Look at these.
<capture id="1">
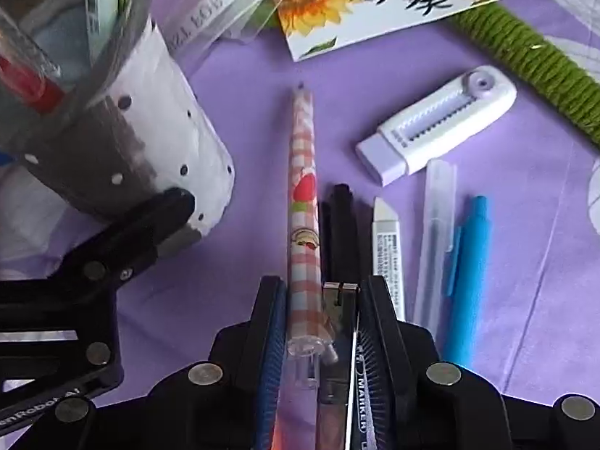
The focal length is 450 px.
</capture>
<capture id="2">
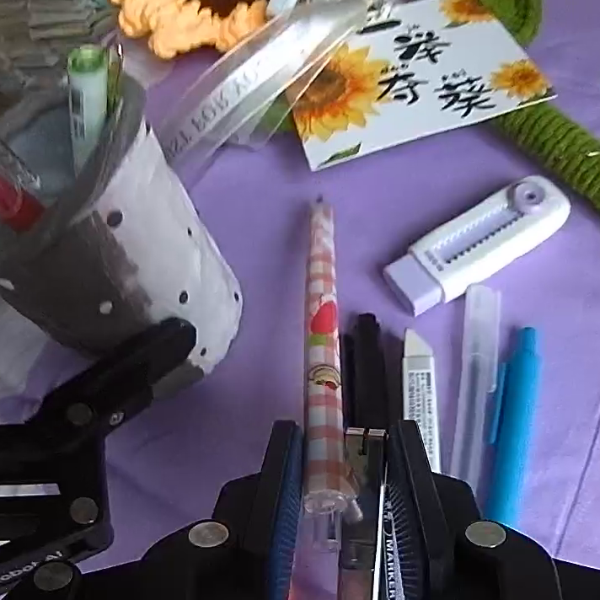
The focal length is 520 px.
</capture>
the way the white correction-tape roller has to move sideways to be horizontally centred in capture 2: left.
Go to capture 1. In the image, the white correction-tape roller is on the right.
